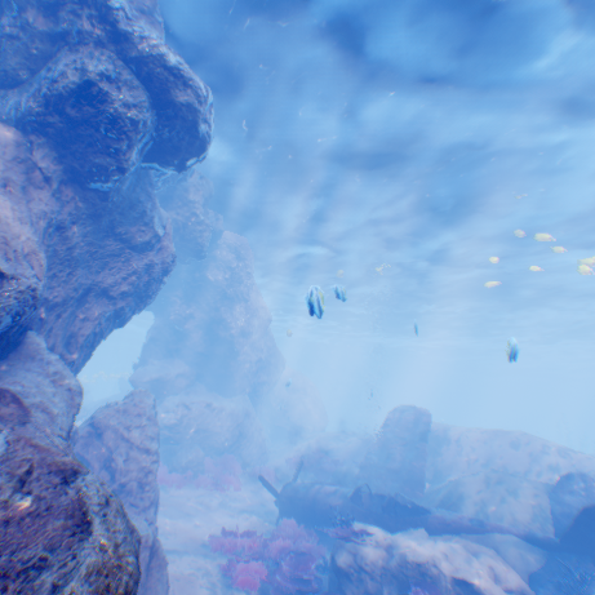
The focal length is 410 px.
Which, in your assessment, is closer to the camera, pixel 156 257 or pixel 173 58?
pixel 173 58

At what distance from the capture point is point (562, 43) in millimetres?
10596

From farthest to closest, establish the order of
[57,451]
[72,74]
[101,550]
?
[72,74] > [57,451] > [101,550]

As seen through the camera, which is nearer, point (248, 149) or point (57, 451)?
point (57, 451)

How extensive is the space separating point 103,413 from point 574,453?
1630cm

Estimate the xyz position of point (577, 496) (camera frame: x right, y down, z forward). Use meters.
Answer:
(7.19, 5.08, 11.99)

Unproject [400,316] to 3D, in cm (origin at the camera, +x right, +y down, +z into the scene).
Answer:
(1012, 171, 4298)

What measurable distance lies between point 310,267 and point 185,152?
2033 cm

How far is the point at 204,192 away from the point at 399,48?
31.8 ft

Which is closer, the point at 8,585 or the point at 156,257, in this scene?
the point at 8,585

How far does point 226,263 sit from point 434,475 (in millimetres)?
13914

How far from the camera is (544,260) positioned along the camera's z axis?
25.4 metres

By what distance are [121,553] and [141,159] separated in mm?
8240

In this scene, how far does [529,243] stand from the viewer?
23124mm

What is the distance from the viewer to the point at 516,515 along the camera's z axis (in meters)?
11.8

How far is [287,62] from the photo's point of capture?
37.1 feet

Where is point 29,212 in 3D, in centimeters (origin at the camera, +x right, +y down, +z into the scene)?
(-484, -154, 689)

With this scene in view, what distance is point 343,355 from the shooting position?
6274 cm

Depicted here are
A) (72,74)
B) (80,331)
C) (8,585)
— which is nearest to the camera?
(8,585)

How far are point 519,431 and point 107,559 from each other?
18952 millimetres

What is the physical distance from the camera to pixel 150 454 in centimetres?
1126

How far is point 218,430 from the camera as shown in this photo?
2122cm

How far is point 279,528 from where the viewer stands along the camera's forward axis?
1442cm
